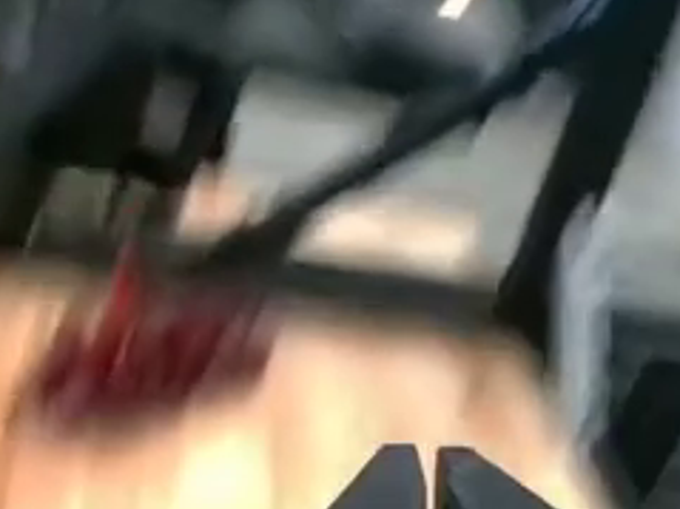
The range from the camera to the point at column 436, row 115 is 547 mm.
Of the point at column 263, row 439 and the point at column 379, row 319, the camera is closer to the point at column 263, row 439.
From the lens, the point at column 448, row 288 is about 679 mm away.
